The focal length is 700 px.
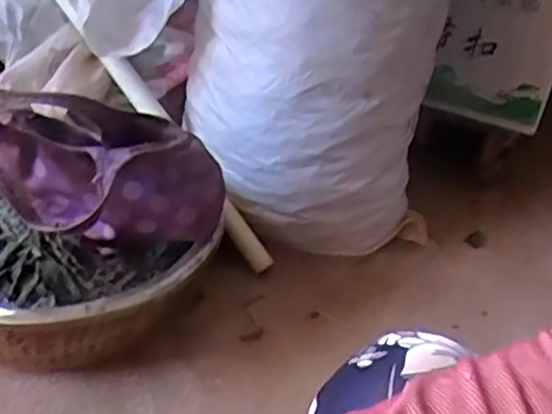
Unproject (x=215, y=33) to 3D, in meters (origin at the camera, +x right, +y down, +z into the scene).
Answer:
(-0.087, -0.249, 1.015)

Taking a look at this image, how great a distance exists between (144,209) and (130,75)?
0.320 meters

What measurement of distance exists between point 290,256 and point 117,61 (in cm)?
40.1

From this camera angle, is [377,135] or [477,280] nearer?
[377,135]

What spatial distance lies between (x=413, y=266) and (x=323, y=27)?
0.457 meters

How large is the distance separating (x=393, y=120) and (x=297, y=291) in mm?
297

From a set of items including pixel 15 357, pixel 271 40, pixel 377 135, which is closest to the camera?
pixel 15 357

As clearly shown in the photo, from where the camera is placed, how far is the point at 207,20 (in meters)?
1.047

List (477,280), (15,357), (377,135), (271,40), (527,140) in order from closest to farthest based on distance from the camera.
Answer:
(15,357), (271,40), (377,135), (477,280), (527,140)

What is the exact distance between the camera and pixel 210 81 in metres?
1.056

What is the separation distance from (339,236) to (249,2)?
0.394 meters

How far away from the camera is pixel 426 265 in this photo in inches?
46.58

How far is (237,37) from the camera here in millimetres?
971

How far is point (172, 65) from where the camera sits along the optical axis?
1186 mm

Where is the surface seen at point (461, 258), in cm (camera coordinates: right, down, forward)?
(32.7, 9.0, 121.5)

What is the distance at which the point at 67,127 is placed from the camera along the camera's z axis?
830 mm

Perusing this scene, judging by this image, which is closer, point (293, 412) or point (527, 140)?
point (293, 412)

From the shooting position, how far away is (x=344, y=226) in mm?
1113

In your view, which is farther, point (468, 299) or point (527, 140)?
point (527, 140)

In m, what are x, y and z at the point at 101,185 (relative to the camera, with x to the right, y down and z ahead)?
(-0.188, -0.023, 0.770)

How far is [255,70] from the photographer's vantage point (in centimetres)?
97.2

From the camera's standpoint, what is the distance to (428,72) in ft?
3.847

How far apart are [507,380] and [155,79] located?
0.962 m
